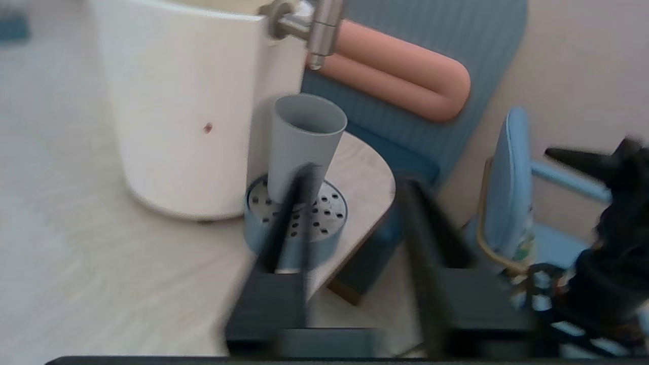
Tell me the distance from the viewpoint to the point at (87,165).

I'd estimate 47.1 centimetres.

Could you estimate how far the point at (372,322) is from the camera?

120.5 centimetres.

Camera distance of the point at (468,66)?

That's 118.9 centimetres.

